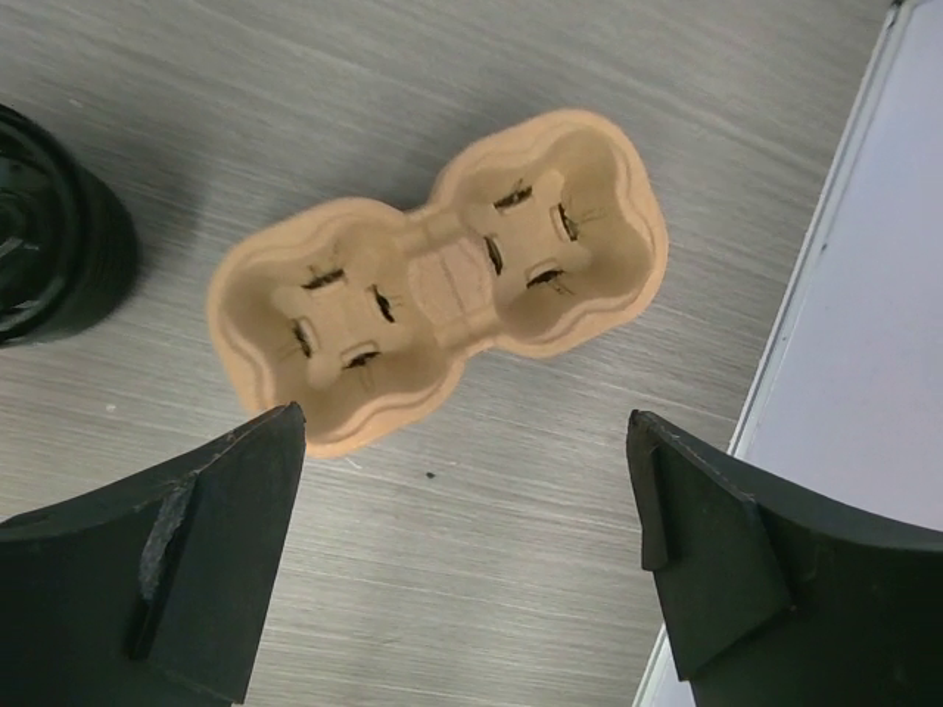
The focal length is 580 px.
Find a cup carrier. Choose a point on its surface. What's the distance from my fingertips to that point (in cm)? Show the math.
Where the fingertips would meet: at (463, 422), depth ≈ 14.9 cm
Cup carrier: at (442, 280), depth ≈ 26.1 cm
Forward = object depth - fingertip depth = 26.1 - 14.9 = 11.2 cm
Right of the fingertips ≈ -1.1 cm
Down from the fingertips ≈ -5.1 cm
Straight-line distance = sqrt(forward^2 + right^2 + down^2) = sqrt(11.2^2 + (-1.1)^2 + (-5.1)^2) = 12.4 cm
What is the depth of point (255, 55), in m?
0.292
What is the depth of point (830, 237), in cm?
38.3
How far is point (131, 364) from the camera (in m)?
0.302
